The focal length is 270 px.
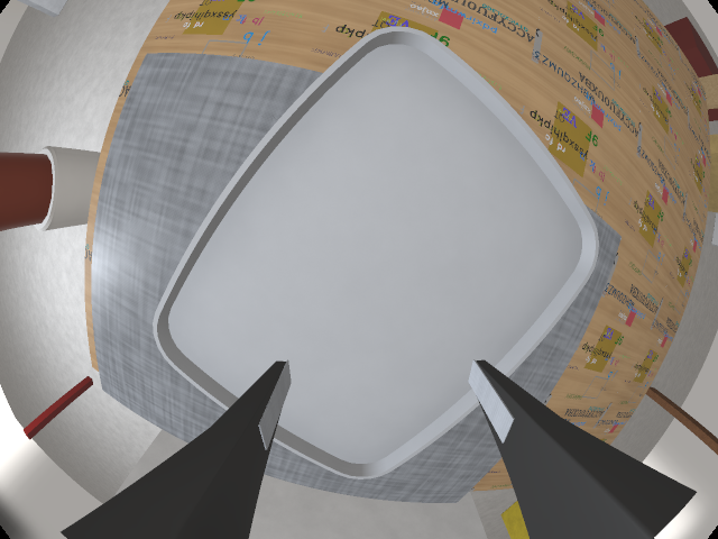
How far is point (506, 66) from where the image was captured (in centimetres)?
14.7

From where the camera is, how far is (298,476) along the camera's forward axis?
0.734 ft

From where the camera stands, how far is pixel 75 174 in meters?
0.157

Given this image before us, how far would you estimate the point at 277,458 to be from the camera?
0.217 m

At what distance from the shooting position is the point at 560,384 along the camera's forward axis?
20.9 cm

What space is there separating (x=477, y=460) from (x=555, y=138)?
0.316 m

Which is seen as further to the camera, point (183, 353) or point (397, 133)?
point (183, 353)

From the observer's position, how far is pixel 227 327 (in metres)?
0.181

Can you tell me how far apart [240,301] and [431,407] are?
0.556ft

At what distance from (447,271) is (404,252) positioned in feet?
0.105

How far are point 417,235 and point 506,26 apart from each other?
197 millimetres

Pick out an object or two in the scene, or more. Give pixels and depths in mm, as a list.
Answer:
- tray (379, 256): 172 mm

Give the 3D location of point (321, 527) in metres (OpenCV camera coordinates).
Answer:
(-0.073, 0.499, 0.362)

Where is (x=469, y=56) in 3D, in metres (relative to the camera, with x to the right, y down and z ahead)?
(0.080, -0.154, 0.146)

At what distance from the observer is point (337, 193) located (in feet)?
0.536

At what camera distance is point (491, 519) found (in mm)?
1330

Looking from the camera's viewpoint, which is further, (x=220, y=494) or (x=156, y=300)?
(x=156, y=300)
